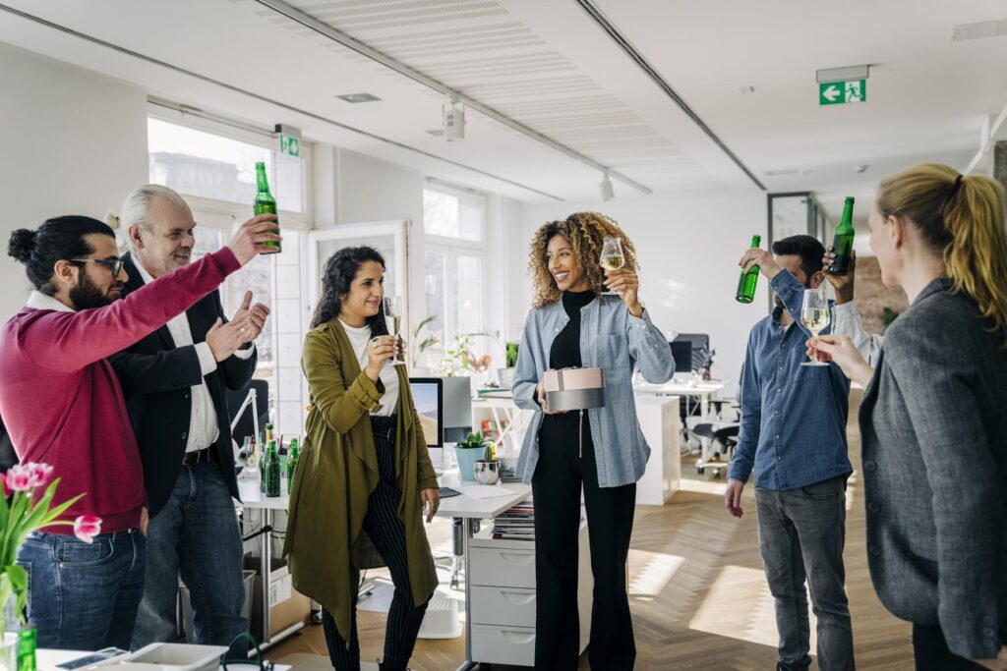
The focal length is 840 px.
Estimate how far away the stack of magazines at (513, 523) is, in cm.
325.4
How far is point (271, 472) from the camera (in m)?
3.242
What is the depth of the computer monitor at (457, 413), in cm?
373.4
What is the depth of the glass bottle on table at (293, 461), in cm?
333.4
